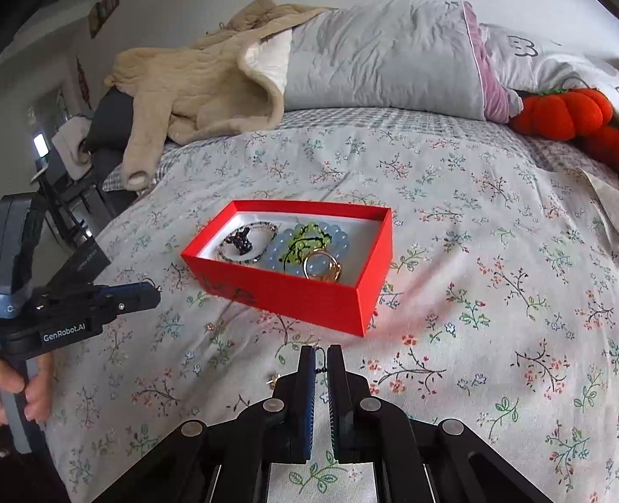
Tell me the distance from the viewpoint to the surface at (226,287). Use m.
=> 0.236 m
From where this photo was taken, how far away is the surface at (432,353) (m)?
=> 0.165 m
Which of these two is further from the camera: the surface at (333,297), the surface at (468,192)?
=> the surface at (468,192)
How far away does the surface at (358,476) sit from the point where this was shot (m)?
=> 0.114 m
Determine the distance from the surface at (333,297) to the surface at (138,338). Use m.
=> 0.224 m
In three-dimensional space, how far apart are the surface at (190,257) and the surface at (432,353) (m)?
=> 0.221 m
Is it more than 0.1 m from the camera to the surface at (138,338)?
=> yes
